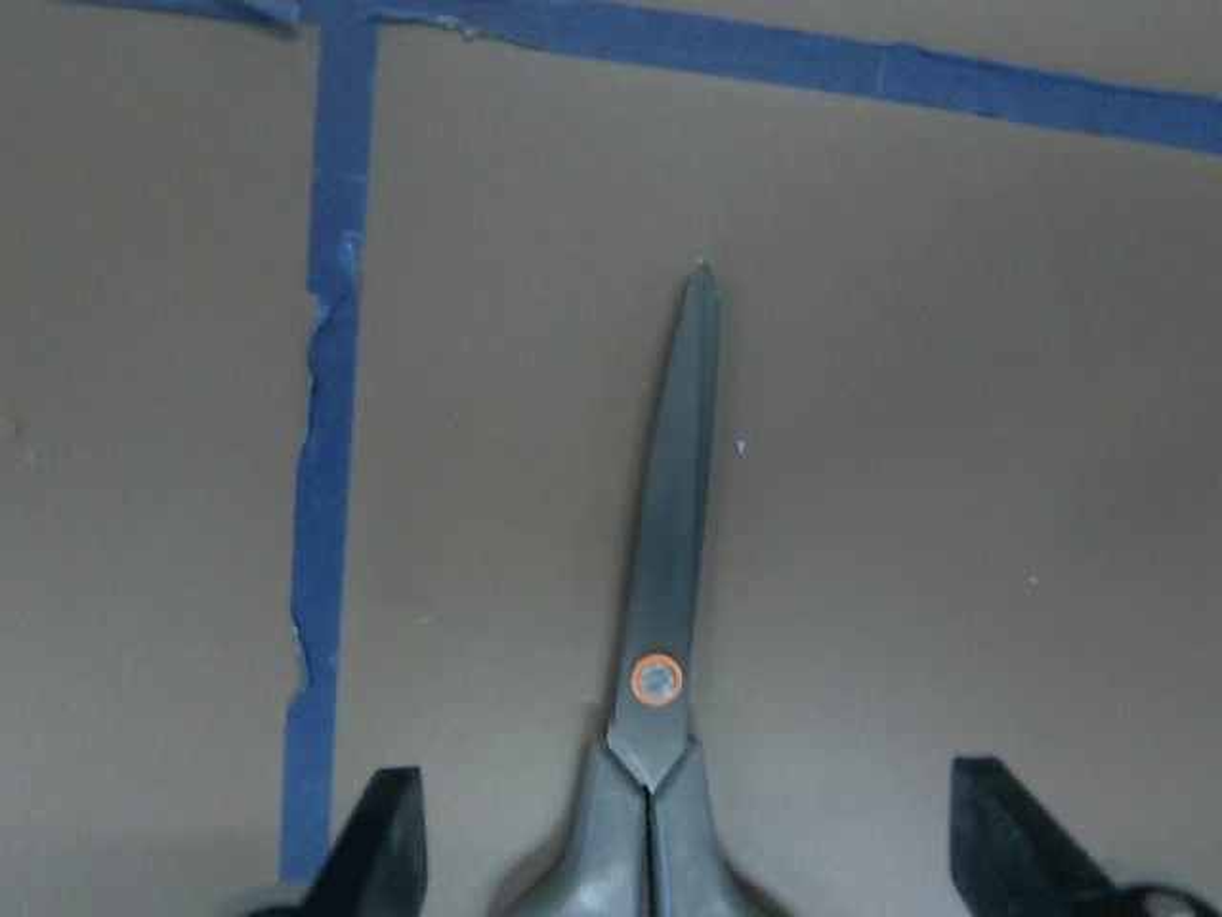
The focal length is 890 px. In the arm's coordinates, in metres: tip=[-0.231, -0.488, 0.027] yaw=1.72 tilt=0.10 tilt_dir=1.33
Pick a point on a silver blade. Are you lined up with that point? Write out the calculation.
Silver blade: pixel (646, 736)
Where the gripper would land: (665, 733)
Error right in the picture ≈ -0.004 m
Error up in the picture ≈ 0.000 m
Picture right, in the arm's axes = (cos(yaw), sin(yaw)) = (cos(1.72), sin(1.72)) = (-0.149, 0.989)
Picture up, in the arm's axes = (-sin(yaw), cos(yaw)) = (-0.989, -0.149)
Move = error right · picture right + error up · picture up = -0.004 · (-0.149, 0.989) + 0.000 · (-0.989, -0.149) = (0.001, -0.004) m
Target = tip + move = (-0.231, -0.488) + (0.001, -0.004) = (-0.230, -0.492) m
Length of the move = √(0.001² + (-0.004)²) = 0.004 m
Lined up (within 0.02 m)? 0.004 < 0.02, so yes
